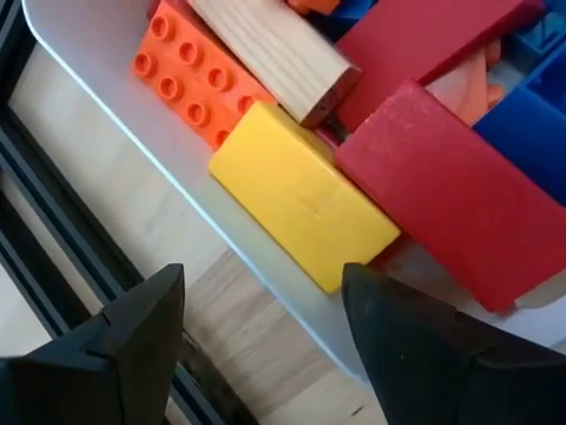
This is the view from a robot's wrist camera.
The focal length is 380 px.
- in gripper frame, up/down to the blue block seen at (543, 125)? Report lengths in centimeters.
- 4.4cm up
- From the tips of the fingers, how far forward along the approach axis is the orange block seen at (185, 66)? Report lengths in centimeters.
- 6.0cm
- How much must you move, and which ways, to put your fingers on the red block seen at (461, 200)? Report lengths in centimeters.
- 5.0cm to the right, then 2.6cm up, then 0.3cm back
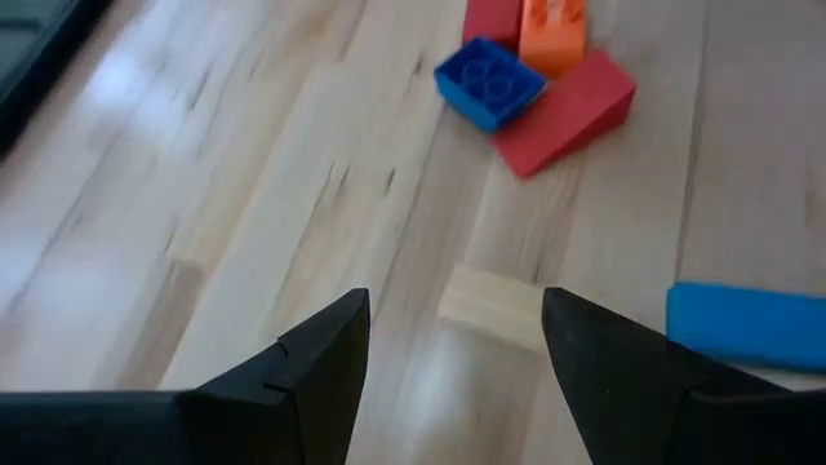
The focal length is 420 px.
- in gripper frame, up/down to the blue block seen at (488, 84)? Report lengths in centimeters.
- 5.5cm up
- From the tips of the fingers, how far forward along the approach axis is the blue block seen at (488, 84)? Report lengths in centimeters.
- 12.1cm
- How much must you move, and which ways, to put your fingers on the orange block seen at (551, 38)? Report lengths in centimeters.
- 5.7cm to the right, then 7.8cm up, then 13.5cm forward
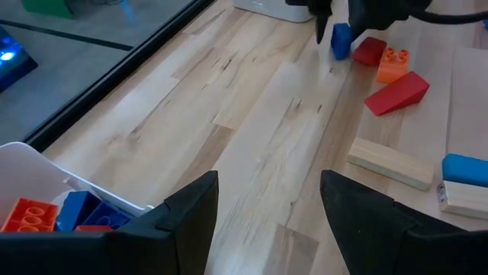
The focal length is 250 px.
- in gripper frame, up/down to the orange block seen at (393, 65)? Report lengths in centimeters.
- 3.8cm up
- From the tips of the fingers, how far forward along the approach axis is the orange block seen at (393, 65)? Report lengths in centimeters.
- 23.2cm
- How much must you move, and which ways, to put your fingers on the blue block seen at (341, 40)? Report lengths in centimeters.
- 12.4cm to the right, then 6.8cm up, then 28.1cm forward
